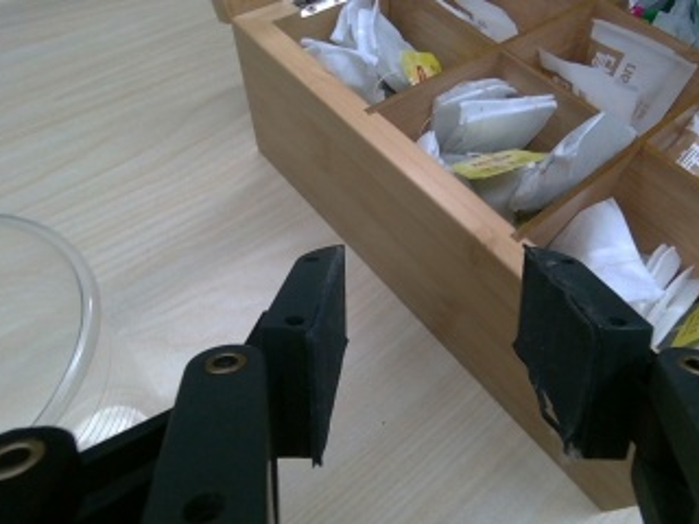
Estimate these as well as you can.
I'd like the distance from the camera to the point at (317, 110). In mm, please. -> Looks like 181 mm.
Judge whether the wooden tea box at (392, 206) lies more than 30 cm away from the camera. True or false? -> False.
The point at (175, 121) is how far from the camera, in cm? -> Looks like 27.8 cm.
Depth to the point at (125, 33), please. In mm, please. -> Around 325 mm.
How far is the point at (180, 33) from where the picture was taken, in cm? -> 32.6 cm or so.
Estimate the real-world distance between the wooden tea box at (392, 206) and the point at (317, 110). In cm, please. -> Straight line: 4.7 cm.
